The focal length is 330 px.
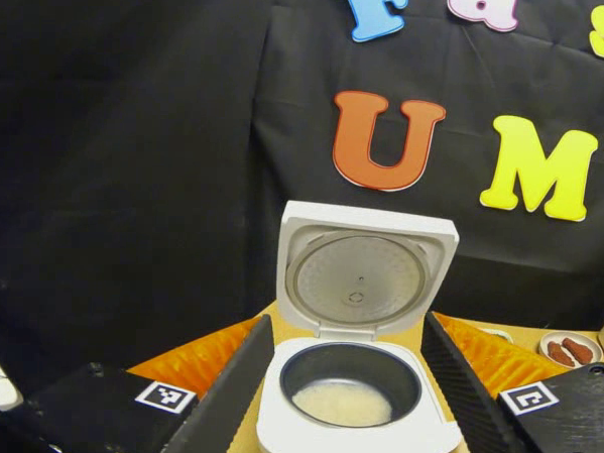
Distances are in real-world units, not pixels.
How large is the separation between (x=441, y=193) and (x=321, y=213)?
1.859 feet

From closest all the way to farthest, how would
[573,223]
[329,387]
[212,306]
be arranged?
[329,387], [573,223], [212,306]

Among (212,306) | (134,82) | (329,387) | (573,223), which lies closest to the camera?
(329,387)

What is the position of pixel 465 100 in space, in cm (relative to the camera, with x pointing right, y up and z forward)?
(43.7, 38.1, 72.3)

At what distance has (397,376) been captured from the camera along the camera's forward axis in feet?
1.360

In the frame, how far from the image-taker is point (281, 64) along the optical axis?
33.79 inches

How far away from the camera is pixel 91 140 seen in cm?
56.3

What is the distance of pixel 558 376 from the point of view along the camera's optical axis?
0.065 m

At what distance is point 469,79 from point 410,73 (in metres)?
0.170

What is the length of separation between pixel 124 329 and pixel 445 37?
1275mm

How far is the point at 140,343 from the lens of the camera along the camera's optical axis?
0.779 m

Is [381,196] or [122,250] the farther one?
[381,196]

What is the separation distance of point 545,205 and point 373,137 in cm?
53.9

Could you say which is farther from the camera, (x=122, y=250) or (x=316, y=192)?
(x=316, y=192)

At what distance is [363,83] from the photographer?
0.817 m

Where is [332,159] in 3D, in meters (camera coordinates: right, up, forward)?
(0.085, 0.216, 0.901)

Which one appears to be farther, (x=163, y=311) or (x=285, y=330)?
(x=163, y=311)

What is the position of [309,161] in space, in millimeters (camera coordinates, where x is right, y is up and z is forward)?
(18, 211, 916)

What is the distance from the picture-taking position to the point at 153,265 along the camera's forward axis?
780 mm

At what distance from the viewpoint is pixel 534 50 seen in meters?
0.593

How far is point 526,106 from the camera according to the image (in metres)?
0.654

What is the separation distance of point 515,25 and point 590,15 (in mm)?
284

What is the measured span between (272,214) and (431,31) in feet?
2.582
